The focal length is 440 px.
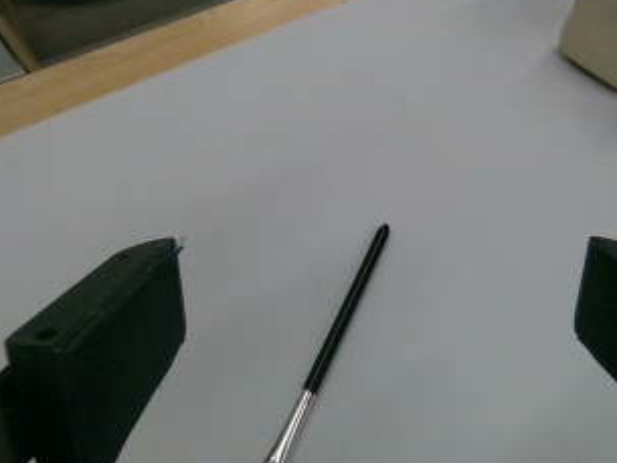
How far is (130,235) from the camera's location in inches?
10.50

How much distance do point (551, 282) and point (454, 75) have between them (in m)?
0.18

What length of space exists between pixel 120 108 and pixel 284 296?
0.20 meters

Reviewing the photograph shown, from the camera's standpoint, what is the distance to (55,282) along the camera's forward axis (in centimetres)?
25.3

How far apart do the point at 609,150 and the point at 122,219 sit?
0.32 m

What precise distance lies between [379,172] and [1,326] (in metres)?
0.23

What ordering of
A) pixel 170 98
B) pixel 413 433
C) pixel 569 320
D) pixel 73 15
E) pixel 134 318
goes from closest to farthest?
pixel 134 318, pixel 413 433, pixel 569 320, pixel 170 98, pixel 73 15

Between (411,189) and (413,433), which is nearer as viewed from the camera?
(413,433)

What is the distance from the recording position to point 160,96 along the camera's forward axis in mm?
334

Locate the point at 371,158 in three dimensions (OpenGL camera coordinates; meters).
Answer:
(0.042, 0.048, -0.287)

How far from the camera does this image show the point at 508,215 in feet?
0.84

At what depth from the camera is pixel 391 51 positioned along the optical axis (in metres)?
0.35

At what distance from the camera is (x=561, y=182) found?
0.27 meters

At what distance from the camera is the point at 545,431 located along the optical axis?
19.1 centimetres

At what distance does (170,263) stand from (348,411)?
0.483 ft

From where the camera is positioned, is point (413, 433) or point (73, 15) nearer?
point (413, 433)

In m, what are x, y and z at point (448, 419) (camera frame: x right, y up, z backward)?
(0.064, -0.086, -0.198)

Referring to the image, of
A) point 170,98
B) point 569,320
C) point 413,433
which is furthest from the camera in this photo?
point 170,98

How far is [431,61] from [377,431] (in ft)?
0.89

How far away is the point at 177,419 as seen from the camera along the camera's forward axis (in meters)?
0.21

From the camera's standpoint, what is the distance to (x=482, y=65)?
330 millimetres

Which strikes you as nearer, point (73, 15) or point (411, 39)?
point (411, 39)

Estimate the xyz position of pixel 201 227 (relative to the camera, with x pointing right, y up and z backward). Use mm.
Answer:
(-64, 2, -267)
